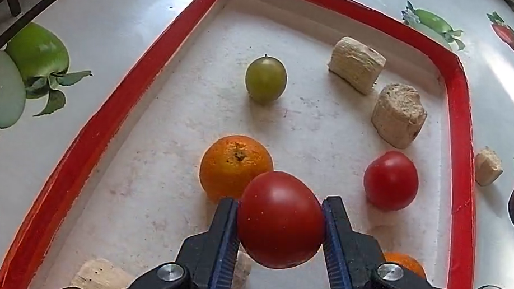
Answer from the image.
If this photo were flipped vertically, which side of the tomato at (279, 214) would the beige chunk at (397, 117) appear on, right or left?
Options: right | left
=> right
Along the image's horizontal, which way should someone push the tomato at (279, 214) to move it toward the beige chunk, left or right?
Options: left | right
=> right
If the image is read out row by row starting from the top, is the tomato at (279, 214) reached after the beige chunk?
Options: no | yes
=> yes
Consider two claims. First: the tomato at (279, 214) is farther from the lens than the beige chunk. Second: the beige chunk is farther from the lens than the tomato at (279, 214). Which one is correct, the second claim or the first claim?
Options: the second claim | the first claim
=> the second claim
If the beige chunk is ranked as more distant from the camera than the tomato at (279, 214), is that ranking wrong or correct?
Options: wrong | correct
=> correct
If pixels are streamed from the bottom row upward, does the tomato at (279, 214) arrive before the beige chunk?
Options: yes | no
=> yes
